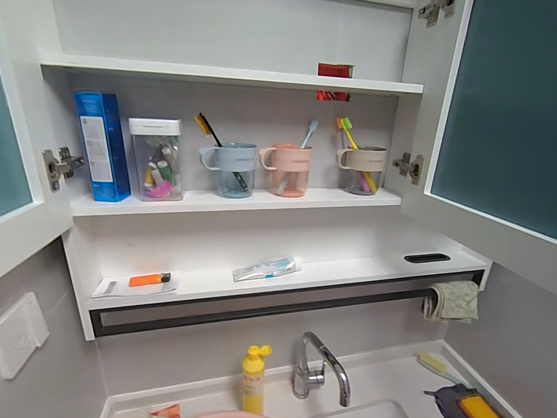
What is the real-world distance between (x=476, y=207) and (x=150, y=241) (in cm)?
75.5

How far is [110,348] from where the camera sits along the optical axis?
710 millimetres

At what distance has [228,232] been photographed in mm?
655

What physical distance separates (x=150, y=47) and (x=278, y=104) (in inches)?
11.04

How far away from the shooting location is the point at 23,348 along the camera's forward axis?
40.1 centimetres

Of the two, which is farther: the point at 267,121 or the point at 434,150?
the point at 267,121

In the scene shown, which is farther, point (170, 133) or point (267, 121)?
point (267, 121)

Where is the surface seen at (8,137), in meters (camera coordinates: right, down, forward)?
(-0.365, -0.097, 0.367)

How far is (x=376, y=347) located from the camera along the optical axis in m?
0.923

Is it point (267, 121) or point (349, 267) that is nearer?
point (267, 121)

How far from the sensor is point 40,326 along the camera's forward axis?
1.427ft

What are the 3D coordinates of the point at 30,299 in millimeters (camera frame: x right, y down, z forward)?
(-381, 139, 415)

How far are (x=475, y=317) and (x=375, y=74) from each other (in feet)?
2.203

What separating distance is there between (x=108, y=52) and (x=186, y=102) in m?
0.165

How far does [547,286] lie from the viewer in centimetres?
35.2

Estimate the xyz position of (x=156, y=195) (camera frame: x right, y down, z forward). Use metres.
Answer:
(-0.234, -0.026, 0.519)

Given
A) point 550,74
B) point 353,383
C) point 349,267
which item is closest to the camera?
point 550,74

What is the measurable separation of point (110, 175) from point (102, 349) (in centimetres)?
49.7

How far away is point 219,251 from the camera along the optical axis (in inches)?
25.79

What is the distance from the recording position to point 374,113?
24.31 inches

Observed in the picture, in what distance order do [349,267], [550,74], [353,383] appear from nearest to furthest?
[550,74], [349,267], [353,383]

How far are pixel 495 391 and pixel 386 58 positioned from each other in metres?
0.924

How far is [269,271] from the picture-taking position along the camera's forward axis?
2.067 ft
